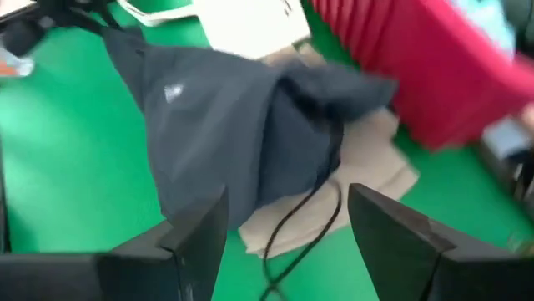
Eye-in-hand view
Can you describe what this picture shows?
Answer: A dark grey fabric item with a thin dark cord lies over something beige on a green surface, with a pinkish-red container and a white object nearby and black gripper fingers in the foreground.
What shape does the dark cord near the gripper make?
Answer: A long, narrow loop
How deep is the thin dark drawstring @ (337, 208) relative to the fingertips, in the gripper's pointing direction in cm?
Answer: 24.4 centimeters
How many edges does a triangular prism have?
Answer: Nine
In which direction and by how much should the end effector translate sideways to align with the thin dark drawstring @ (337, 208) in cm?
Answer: 9.2 centimeters right
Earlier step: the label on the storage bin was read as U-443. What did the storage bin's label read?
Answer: U-443
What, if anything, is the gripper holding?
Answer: Nothing that can be seen
